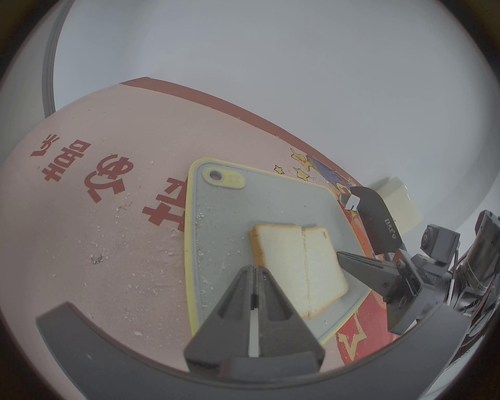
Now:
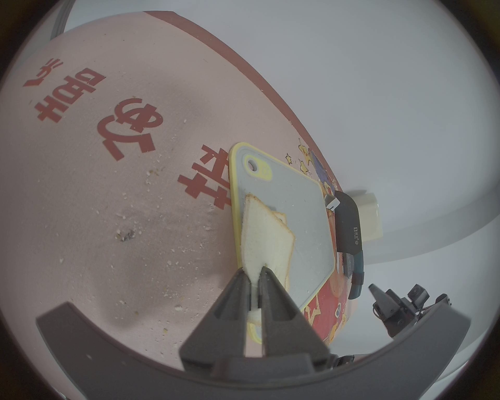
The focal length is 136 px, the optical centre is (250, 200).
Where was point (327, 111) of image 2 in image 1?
[311, 112]
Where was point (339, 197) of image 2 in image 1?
[357, 192]
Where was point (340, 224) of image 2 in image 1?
[368, 221]
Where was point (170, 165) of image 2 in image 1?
[136, 200]
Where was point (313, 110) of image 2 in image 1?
[298, 117]
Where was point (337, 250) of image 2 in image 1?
[374, 253]
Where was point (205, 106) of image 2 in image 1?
[174, 146]
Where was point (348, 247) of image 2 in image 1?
[386, 244]
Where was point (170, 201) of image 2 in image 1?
[134, 230]
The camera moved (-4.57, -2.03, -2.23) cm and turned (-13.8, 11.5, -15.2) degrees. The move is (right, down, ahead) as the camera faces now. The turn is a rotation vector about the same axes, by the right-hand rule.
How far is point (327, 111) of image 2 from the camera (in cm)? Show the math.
Same point in image 1: (311, 112)
Lens distortion: too large to triangulate
Estimated depth: about 33.9 cm
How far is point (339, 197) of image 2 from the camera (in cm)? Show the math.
Same point in image 1: (357, 192)
Lens distortion: too large to triangulate
Estimated depth: about 32.4 cm
